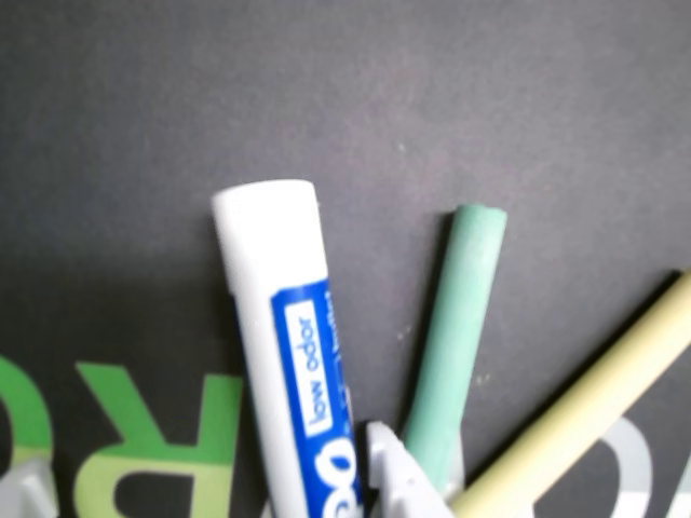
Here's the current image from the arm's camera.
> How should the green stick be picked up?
Grip it gently around the middle from both sides, since it looks like chalk and could snap.
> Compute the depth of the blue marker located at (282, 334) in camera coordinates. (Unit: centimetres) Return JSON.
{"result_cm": 6.3}
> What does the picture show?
A white and blue marker and two chalk-like sticks, one green and one pale yellow, rest on a dark surface with large printed letters.
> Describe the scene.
A white and blue marker labelled "low odor" lies on a dark surface beside a green stick and a pale yellow stick that look like chalk. Large printed letters in green and grey are partly visible along the bottom. Whitish gripper parts show at the lower edge.
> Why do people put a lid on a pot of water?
A lid traps heat, so the water boils sooner.
